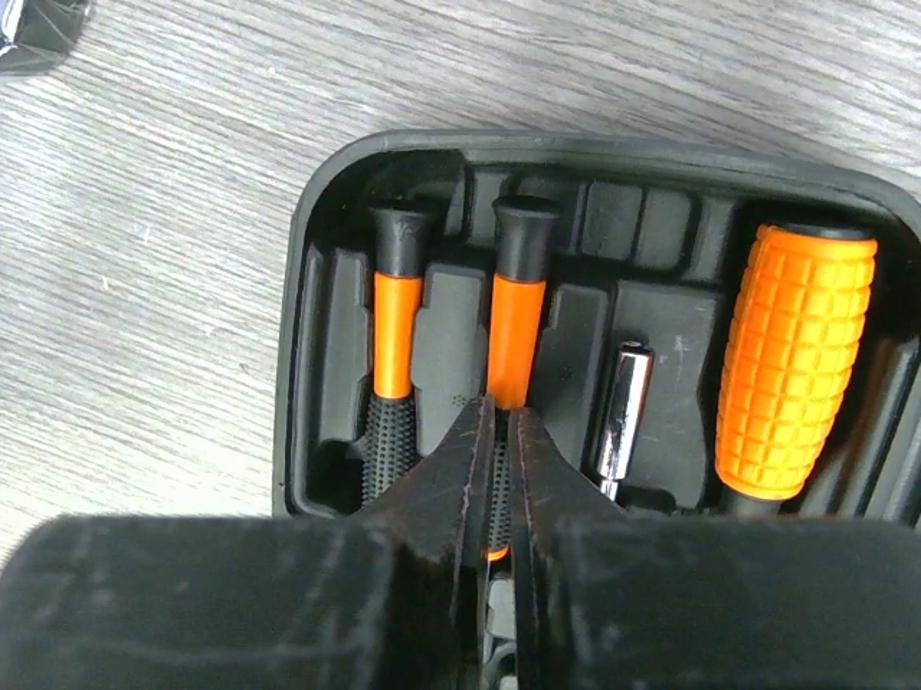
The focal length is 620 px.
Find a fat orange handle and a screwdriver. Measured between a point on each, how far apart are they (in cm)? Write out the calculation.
Fat orange handle: at (792, 360), depth ≈ 13.0 cm
Screwdriver: at (517, 324), depth ≈ 13.4 cm
Offset in the image plane ≈ 5.8 cm
Depth offset = 13.4 - 13.0 = 0.4 cm
Straight-line distance = sqrt(offset in the image plane^2 + depth offset^2) = sqrt(5.8^2 + 0.4^2) = 5.8 cm
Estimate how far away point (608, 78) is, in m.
0.149
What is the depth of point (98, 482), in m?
0.215
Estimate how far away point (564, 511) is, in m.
0.083
